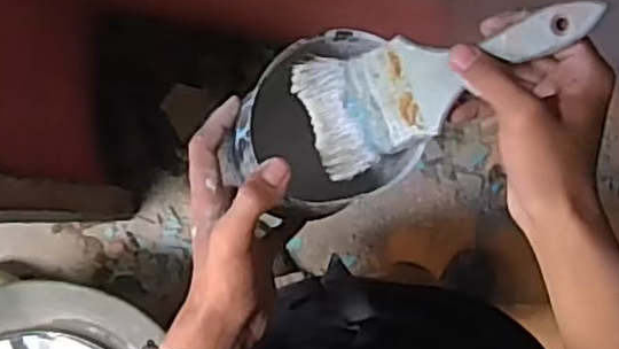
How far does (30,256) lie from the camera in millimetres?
1624

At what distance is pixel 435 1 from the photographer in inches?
42.21

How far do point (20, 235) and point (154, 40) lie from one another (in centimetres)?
52.5

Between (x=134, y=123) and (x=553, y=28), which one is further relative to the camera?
(x=134, y=123)

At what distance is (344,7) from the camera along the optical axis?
1069mm

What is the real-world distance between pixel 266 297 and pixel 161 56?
3.141 ft

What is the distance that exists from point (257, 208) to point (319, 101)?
8.4 centimetres

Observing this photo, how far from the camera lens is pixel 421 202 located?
5.287ft

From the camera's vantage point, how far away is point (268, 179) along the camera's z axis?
0.465 metres

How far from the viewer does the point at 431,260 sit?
1.584 metres

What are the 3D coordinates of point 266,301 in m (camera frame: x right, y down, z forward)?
(-0.029, 0.087, 0.526)

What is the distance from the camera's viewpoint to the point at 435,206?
160.0 centimetres

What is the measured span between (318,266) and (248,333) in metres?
1.089

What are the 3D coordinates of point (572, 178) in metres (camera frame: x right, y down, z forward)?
(0.150, 0.002, 0.417)

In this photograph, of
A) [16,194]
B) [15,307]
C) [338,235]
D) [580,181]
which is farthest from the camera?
[338,235]

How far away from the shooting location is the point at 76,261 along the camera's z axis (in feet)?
5.339

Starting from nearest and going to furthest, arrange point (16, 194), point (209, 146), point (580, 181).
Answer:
point (580, 181)
point (209, 146)
point (16, 194)

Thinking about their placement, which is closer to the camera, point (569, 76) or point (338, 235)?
point (569, 76)

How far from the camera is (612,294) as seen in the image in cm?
42.2

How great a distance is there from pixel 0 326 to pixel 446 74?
1.037m

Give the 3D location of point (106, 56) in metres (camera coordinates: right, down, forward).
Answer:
(-0.340, -0.197, 1.371)

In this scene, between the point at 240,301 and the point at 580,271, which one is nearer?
the point at 580,271

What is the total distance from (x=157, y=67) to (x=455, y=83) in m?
1.037
